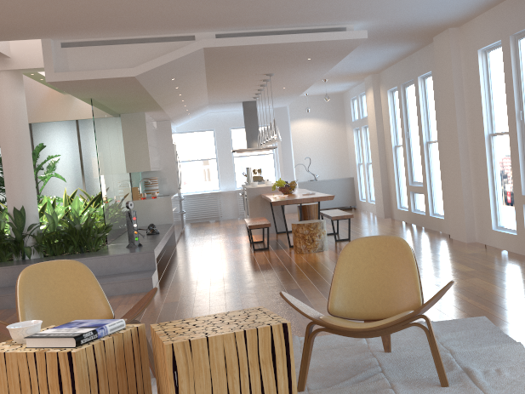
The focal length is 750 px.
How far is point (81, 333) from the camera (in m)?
3.40
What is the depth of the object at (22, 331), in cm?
345.7
